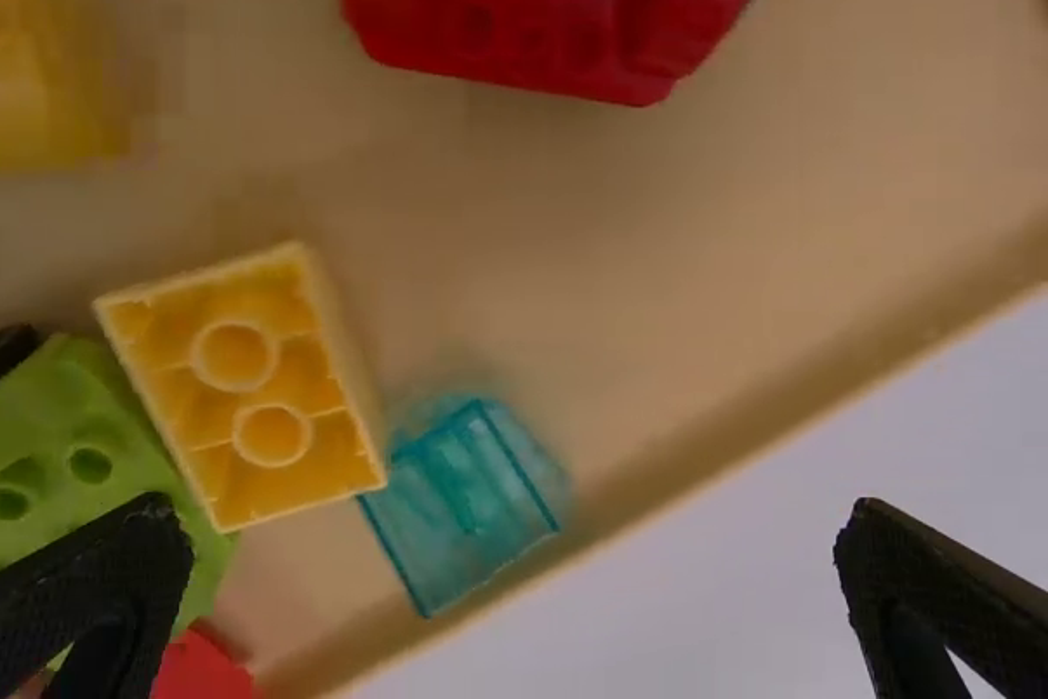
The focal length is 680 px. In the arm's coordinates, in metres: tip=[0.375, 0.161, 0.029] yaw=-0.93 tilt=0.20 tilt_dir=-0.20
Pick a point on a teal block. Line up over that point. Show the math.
Teal block: pixel (464, 503)
Going straight down, the gripper lands at: (478, 401)
Gap right in the picture ~ -0.004 m
Gap up in the picture ~ -0.019 m
Picture right, in the arm's axes = (cos(yaw), sin(yaw)) = (cos(-0.93), sin(-0.93)) = (0.598, -0.802)
Picture up, in the arm's axes = (-sin(yaw), cos(yaw)) = (0.802, 0.598)
Move = gap right * picture right + gap up * picture up = -0.004 * (0.598, -0.802) + (-0.019) * (0.802, 0.598) = (-0.018, -0.008) m
Target = tip + move = (0.375, 0.161) + (-0.018, -0.008) = (0.357, 0.153) m
Distance to move = sqrt((-0.018)**2 + (-0.008)**2) = 0.01970 m
Lined up before the move (within 0.02 m)? 0.01970 < 0.02, so yes
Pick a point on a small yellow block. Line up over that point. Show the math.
Small yellow block: pixel (240, 376)
Going straight down, the gripper lands at: (478, 401)
Gap right in the picture ~ -0.041 m
Gap up in the picture ~ 0.013 m
Picture right, in the arm's axes = (cos(yaw), sin(yaw)) = (cos(-0.93), sin(-0.93)) = (0.598, -0.802)
Picture up, in the arm's axes = (-sin(yaw), cos(yaw)) = (0.802, 0.598)
Move = gap right * picture right + gap up * picture up = -0.041 * (0.598, -0.802) + 0.013 * (0.802, 0.598) = (-0.014, 0.041) m
Target = tip + move = (0.375, 0.161) + (-0.014, 0.041) = (0.361, 0.202) m
Distance to move = sqrt((-0.014)**2 + 0.041**2) = 0.043 m
Lined up before the move (within 0.02 m)? 0.043 >= 0.02, so no
